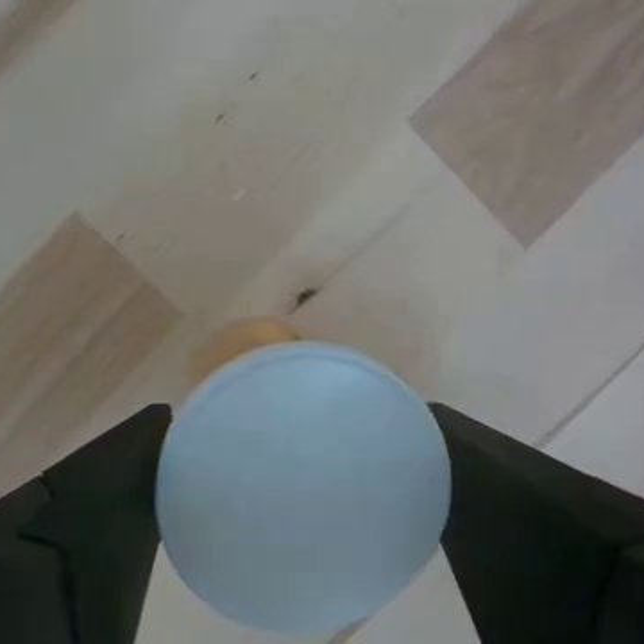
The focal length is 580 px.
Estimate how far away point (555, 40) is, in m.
0.145
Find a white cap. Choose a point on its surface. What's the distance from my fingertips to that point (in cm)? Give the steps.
Where the fingertips would meet: at (296, 424), depth ≈ 10.9 cm
White cap: at (303, 491), depth ≈ 8.4 cm
Forward = object depth - fingertip depth = 8.4 - 10.9 = -2.5 cm
Right of the fingertips ≈ -0.1 cm
Down from the fingertips ≈ 0.5 cm
Distance = √(forward² + right² + down²) = √((-2.5)² + (-0.1)² + 0.5²) = 2.6 cm
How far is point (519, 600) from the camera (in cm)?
7.3
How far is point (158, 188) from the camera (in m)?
0.143
